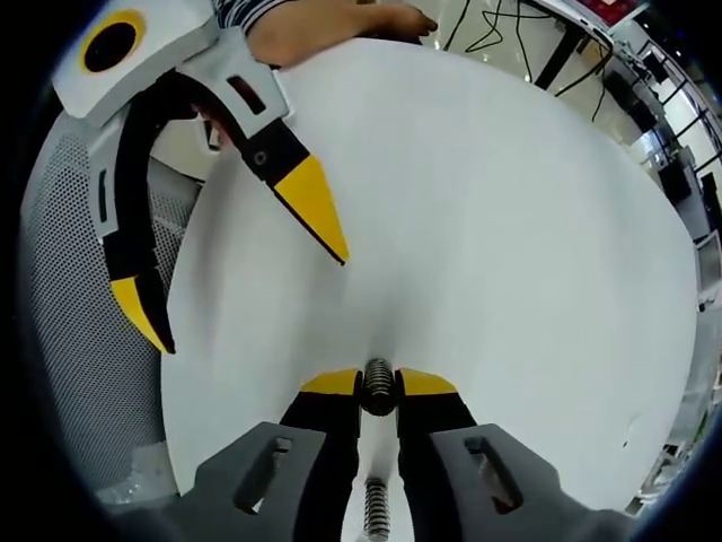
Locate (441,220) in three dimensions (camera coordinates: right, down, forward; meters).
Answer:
(0.049, -0.032, 0.157)

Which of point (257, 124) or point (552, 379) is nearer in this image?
point (257, 124)

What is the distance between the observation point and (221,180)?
6.61 inches

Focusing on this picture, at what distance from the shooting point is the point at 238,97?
0.225 feet

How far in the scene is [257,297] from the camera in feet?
0.48

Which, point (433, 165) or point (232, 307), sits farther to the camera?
point (433, 165)

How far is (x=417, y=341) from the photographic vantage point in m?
0.14

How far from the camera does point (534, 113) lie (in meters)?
0.19

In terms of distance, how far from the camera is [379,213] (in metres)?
0.16

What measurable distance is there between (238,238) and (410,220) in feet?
0.41

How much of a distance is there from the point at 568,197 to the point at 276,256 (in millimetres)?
261

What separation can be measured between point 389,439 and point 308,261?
0.13m

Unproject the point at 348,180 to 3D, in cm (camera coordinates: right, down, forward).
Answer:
(-1.6, -6.3, 16.3)

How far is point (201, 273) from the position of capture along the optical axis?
15.1cm

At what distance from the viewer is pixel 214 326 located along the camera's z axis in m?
0.14

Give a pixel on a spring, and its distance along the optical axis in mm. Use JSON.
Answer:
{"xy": [379, 386], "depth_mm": 103}

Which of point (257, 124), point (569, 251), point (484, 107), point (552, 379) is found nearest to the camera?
point (257, 124)

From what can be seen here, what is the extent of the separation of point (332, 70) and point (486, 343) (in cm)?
29.7
